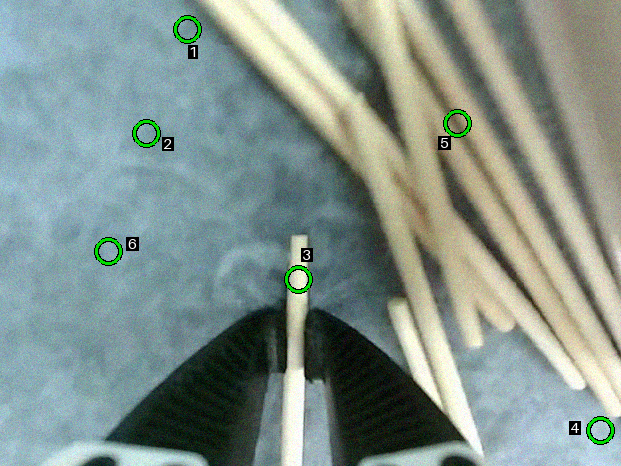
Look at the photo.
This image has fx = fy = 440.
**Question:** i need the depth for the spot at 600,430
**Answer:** 13.0 centimetres

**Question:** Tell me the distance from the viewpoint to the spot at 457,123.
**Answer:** 10.5 centimetres

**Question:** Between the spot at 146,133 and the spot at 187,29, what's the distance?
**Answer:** 2.5 centimetres

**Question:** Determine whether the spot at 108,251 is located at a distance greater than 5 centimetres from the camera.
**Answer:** yes

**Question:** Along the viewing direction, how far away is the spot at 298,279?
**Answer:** 11.4 centimetres

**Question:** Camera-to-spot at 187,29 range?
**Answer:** 10.1 centimetres

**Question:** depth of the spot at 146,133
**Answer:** 10.5 centimetres

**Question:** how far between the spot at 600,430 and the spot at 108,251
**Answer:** 14.8 centimetres

